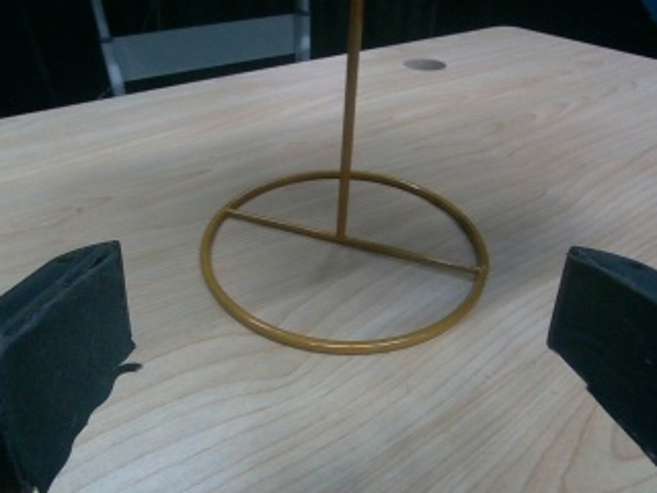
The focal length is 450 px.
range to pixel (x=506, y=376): 7.6 inches
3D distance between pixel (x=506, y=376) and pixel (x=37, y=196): 12.0 inches
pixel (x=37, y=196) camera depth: 11.5 inches
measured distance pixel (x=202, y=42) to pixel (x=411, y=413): 68.3 inches
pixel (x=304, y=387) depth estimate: 7.2 inches
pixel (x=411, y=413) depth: 6.9 inches
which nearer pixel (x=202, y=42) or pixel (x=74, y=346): Pixel (x=74, y=346)
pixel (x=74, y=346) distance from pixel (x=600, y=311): 3.6 inches
